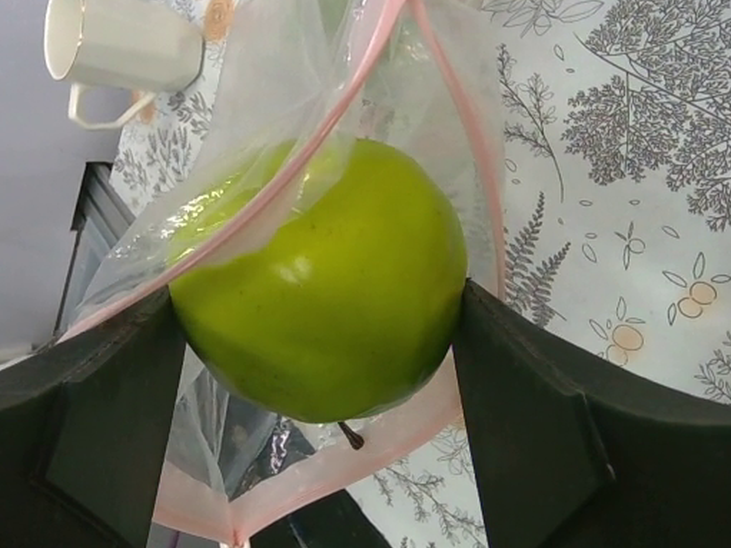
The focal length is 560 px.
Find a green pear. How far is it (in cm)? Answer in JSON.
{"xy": [324, 324], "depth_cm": 11.7}
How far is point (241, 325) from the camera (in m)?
0.121
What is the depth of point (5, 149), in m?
0.598
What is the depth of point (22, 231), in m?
0.661
